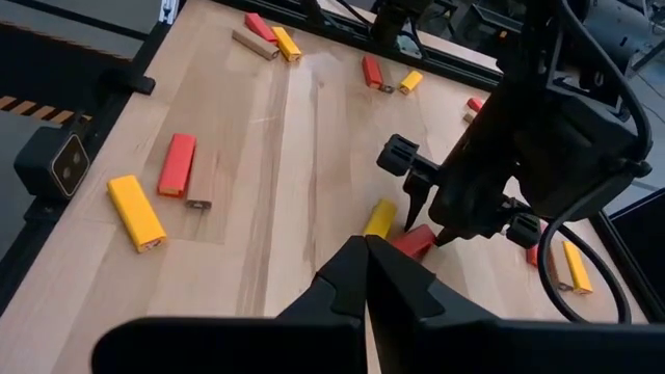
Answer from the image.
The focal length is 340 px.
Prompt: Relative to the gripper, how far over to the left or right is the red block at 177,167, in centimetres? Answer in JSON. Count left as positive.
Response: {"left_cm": 17.0}

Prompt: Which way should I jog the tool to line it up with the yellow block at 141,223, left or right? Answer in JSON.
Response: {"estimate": "left"}

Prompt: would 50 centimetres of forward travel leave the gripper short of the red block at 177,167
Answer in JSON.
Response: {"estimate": false}

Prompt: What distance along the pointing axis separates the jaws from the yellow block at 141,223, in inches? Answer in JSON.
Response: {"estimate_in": 6.6}

